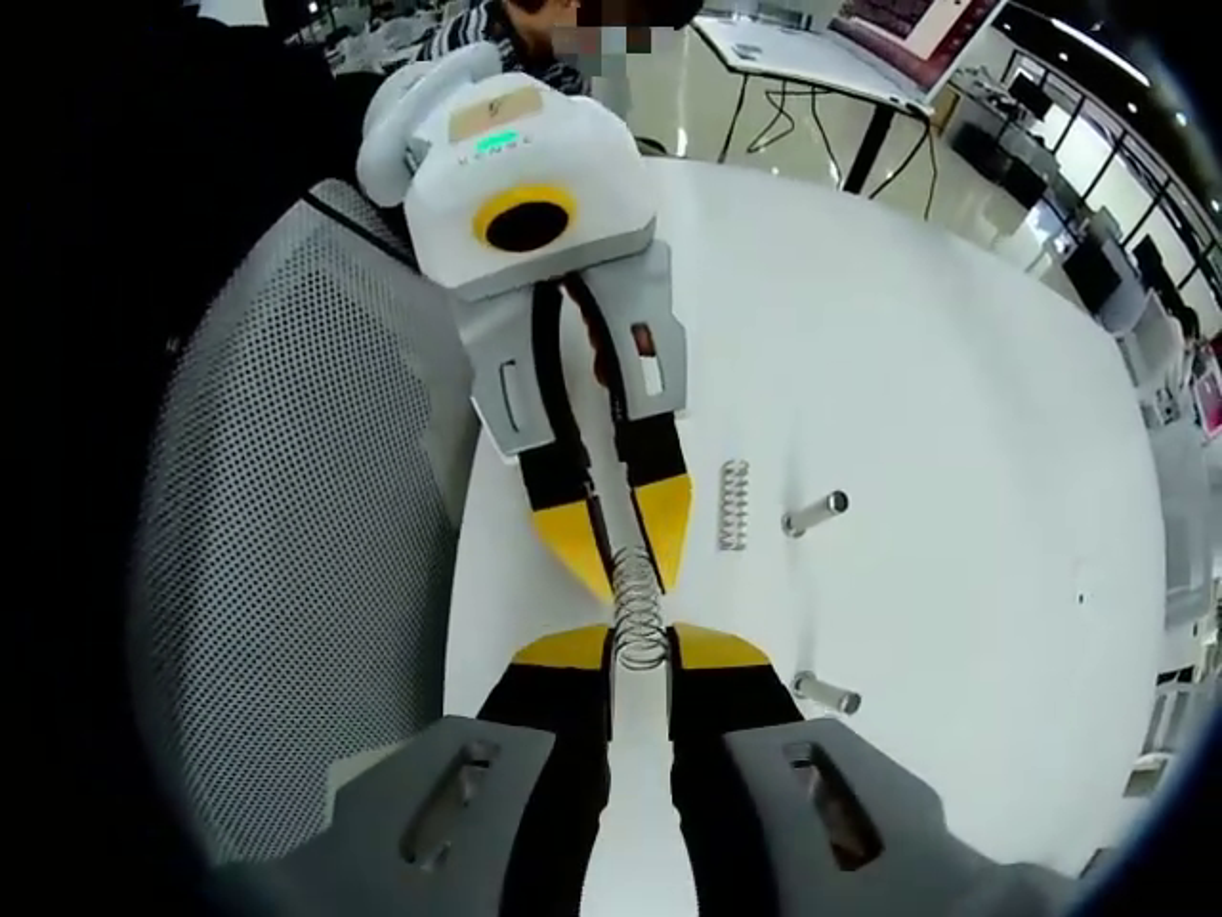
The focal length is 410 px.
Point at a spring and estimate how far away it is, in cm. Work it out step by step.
Location: (736, 472)
Edges: (731, 549), (735, 461)
Span in the image = √((735 − 731)² + (549 − 461)²) = 88 px
True span ≈ 5.3 cm
Distance = focal length × true span / span in the image = 410 × 5.3 / 88 = 24.7 cm
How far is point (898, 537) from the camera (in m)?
0.224
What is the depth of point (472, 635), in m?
0.206
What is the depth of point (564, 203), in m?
0.082
